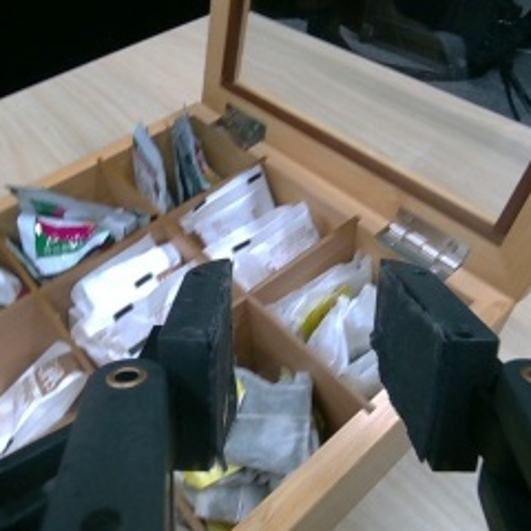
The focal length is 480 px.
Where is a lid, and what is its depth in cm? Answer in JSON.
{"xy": [326, 98], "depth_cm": 25.3}
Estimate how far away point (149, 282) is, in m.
0.235
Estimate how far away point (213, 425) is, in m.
0.076
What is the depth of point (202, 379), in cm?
7.3
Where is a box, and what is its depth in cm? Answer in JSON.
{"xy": [388, 213], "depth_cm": 23.5}
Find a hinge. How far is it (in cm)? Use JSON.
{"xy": [428, 248], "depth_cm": 22.2}
